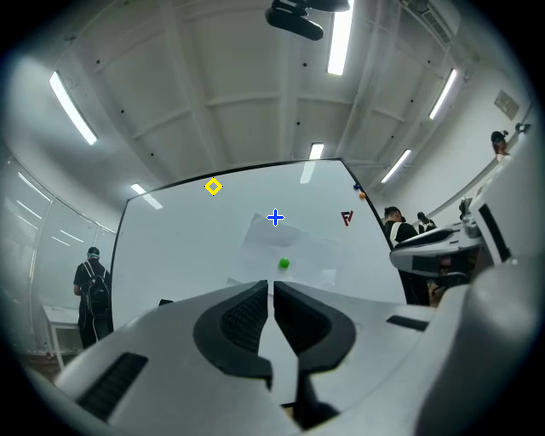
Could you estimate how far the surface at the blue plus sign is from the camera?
0.441 metres.
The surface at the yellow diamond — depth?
0.508 metres.
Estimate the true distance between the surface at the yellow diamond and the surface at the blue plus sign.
0.298 metres.
